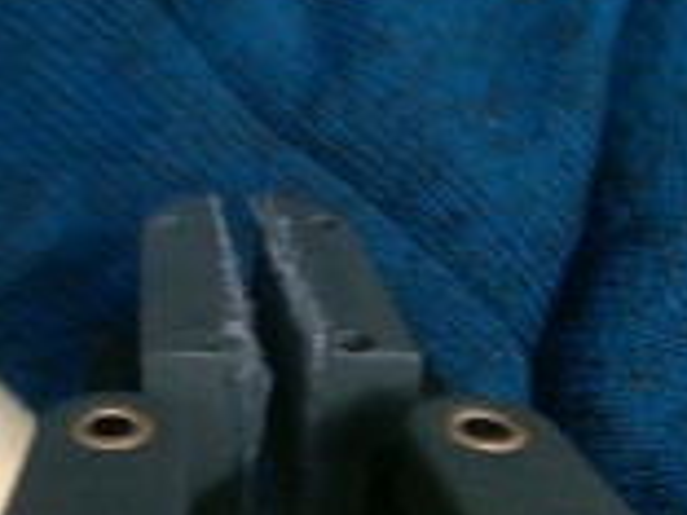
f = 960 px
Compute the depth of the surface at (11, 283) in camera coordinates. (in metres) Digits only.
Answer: 0.105
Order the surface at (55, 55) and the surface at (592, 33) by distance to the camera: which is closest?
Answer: surface at (55, 55)
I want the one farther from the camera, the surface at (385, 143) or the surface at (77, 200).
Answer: surface at (385, 143)
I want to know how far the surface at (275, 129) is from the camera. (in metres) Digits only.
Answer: 0.130
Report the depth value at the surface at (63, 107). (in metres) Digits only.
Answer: 0.115
